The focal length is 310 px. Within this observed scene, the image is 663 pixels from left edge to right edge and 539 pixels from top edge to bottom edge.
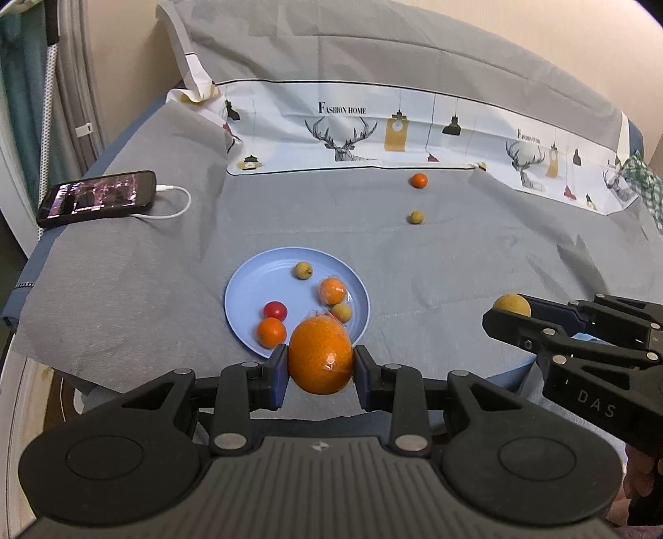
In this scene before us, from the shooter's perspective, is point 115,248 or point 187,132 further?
point 187,132

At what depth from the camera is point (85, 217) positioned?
0.891 ft

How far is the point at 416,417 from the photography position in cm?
7.0

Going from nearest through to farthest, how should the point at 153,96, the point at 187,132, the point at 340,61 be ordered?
the point at 187,132 < the point at 340,61 < the point at 153,96

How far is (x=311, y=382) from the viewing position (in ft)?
0.429

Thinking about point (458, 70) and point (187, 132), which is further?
point (458, 70)

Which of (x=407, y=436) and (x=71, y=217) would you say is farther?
(x=71, y=217)

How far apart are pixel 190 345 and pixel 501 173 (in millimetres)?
946

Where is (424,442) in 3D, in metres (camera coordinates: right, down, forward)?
(0.022, 0.037, 0.060)

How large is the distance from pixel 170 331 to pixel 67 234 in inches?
6.57

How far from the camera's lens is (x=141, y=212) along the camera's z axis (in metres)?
0.306

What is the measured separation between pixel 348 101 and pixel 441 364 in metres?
0.641

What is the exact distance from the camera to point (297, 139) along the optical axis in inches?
28.90

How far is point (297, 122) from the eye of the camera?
707 mm

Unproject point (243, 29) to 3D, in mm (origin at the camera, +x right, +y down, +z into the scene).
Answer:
(-190, -587, 535)

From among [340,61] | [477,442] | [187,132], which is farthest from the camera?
[340,61]

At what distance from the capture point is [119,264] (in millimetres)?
269

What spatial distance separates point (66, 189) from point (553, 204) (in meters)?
1.191

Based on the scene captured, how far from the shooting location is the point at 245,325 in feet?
1.288

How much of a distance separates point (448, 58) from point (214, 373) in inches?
34.47

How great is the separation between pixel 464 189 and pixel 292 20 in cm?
60.8

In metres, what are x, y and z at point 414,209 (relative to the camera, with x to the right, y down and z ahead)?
(0.197, -0.148, 0.639)

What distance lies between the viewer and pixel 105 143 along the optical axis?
0.813 m
